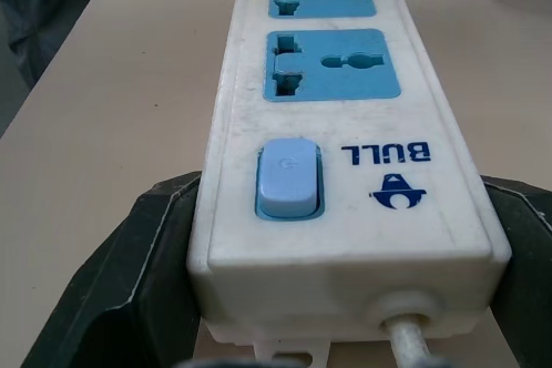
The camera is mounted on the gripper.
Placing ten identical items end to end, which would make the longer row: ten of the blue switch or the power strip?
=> The power strip
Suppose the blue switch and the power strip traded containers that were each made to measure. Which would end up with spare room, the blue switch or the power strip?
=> The blue switch
